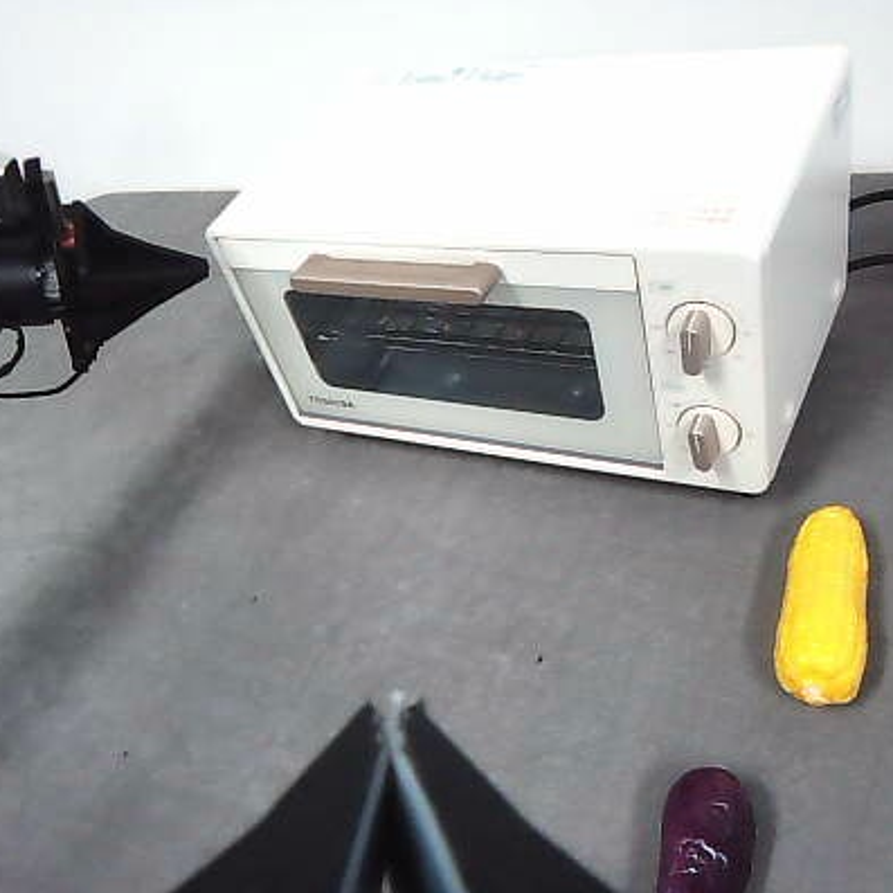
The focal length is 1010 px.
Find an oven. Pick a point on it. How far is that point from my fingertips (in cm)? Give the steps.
Where the fingertips would meet: pixel (397, 727), depth ≈ 13.4 cm
Oven: pixel (563, 266), depth ≈ 55.5 cm
Ahead = object depth - fingertip depth = 55.5 - 13.4 = 42.1 cm
Right of the fingertips ≈ 9.0 cm
Down from the fingertips ≈ -17.1 cm
Distance = sqrt(ahead^2 + right^2 + down^2) = sqrt(42.1^2 + 9.0^2 + (-17.1)^2) = 46.3 cm
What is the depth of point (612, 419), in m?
0.633
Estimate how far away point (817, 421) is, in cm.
68.4
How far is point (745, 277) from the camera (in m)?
0.509
